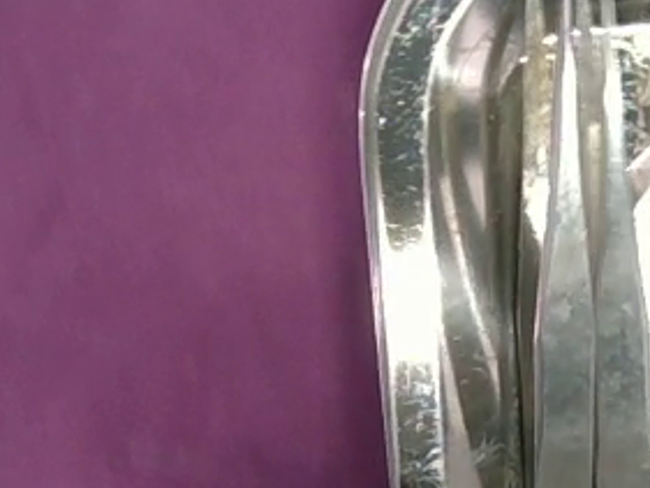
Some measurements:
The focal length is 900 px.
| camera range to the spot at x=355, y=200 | 137 mm |
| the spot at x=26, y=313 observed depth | 140 mm |
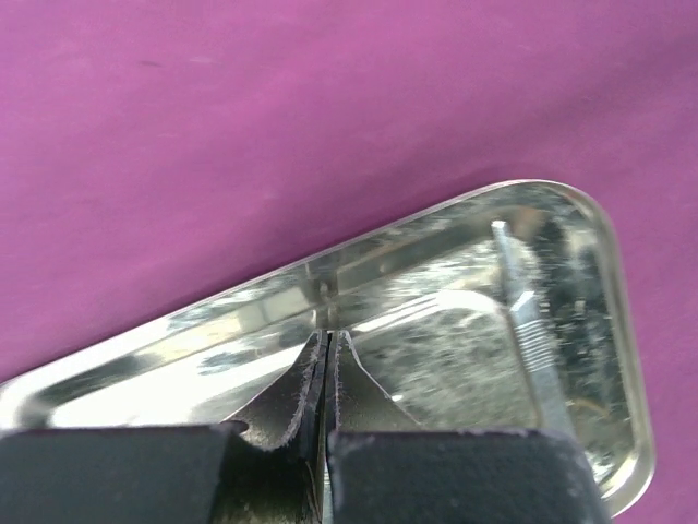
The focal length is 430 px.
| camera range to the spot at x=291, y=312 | 152 mm |
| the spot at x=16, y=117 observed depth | 125 mm |
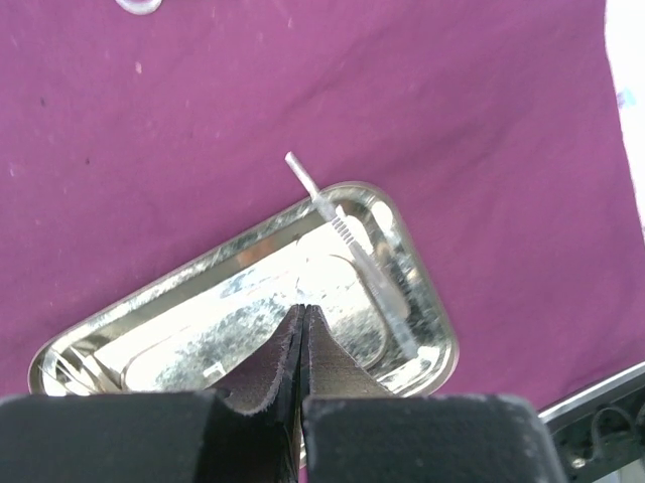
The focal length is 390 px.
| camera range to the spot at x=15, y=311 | 226 mm |
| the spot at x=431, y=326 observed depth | 274 mm |
